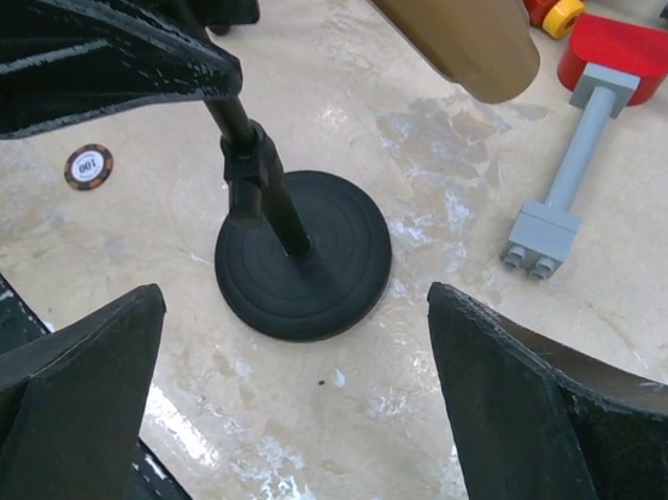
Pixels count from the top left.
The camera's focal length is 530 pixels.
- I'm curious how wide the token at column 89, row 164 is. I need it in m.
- around 0.04 meters
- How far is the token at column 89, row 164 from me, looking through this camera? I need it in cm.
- around 40 centimeters
